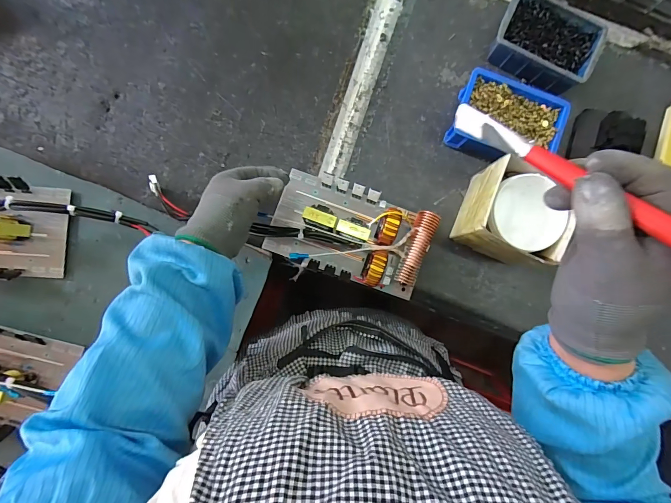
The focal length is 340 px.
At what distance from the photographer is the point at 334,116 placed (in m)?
0.507

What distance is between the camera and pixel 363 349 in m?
0.363

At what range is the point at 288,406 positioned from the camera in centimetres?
22.3

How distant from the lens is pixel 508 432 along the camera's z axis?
230mm

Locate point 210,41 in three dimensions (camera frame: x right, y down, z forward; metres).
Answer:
(-0.183, -0.311, 0.505)

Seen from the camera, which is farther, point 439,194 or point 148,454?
point 439,194

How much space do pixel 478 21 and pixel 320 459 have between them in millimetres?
629

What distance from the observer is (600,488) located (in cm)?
25.7

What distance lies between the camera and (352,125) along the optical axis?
1.660 feet

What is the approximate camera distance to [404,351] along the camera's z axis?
15.14 inches

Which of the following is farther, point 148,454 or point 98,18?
point 98,18

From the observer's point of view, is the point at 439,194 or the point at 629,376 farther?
the point at 439,194

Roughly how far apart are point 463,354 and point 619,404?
81.2 cm

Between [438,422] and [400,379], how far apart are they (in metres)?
0.071

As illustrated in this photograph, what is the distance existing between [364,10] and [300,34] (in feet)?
0.358

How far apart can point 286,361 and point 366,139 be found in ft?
1.090

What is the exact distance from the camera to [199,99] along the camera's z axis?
498mm

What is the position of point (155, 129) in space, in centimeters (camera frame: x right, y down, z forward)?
(-25.6, -17.5, 49.3)

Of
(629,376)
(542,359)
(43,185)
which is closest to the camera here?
(629,376)

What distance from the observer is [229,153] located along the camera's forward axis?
0.496 metres

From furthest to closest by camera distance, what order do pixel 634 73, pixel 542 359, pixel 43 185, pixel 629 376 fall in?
pixel 634 73 > pixel 43 185 > pixel 542 359 > pixel 629 376

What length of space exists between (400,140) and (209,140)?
11.03 inches

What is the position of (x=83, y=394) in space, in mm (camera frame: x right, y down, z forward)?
(-178, 101, 248)
